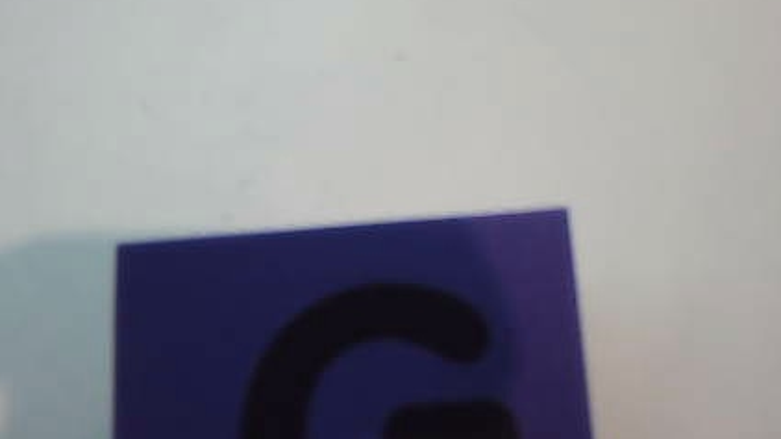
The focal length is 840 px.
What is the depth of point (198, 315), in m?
0.087
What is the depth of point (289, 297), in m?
0.087
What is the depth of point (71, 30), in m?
0.168
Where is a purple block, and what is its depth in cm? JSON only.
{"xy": [354, 419], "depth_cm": 8.5}
